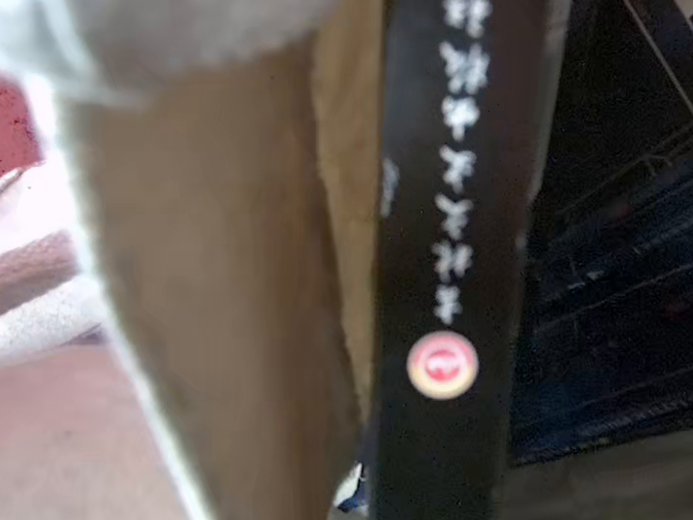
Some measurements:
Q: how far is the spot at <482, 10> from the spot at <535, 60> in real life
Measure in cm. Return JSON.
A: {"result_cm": 0.6}
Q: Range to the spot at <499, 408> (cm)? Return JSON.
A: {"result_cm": 6.1}
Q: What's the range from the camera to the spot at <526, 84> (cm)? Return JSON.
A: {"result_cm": 5.2}
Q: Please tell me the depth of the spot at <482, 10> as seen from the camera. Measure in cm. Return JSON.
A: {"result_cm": 5.1}
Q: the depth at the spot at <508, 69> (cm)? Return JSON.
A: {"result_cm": 5.2}
